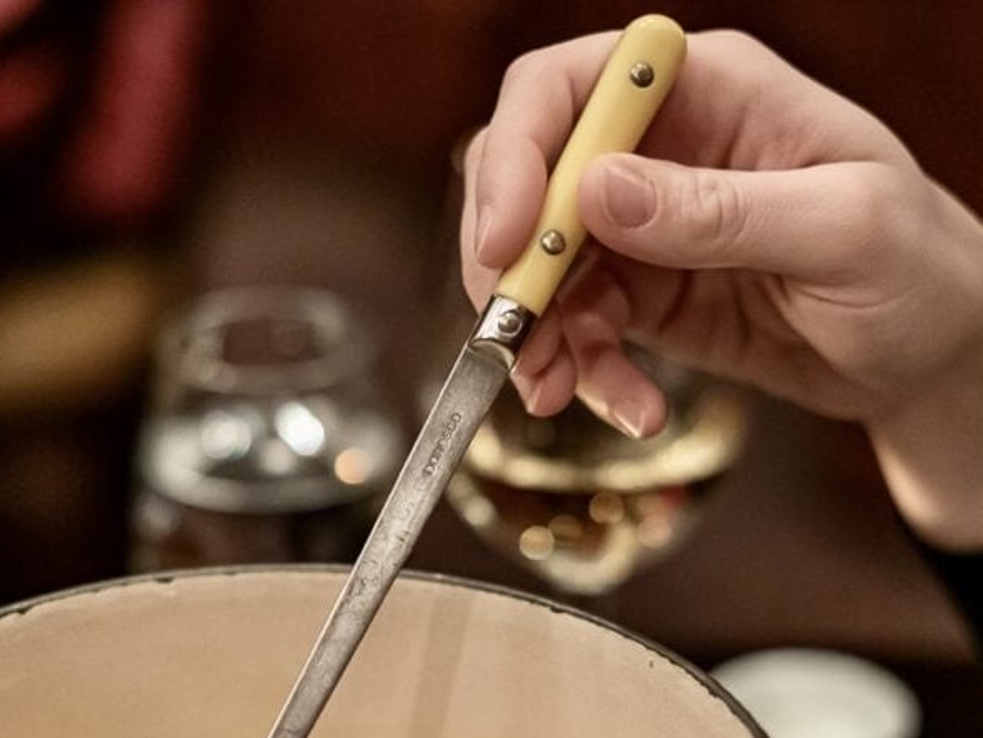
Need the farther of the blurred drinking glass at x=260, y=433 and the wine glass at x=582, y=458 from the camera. the blurred drinking glass
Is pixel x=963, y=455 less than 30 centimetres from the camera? no
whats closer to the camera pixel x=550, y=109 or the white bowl pixel x=550, y=109
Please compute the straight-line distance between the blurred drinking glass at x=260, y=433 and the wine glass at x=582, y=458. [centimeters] 14.2 centimetres
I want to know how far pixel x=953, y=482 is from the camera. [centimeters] 65.8 centimetres
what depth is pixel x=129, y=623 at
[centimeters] 48.6 centimetres
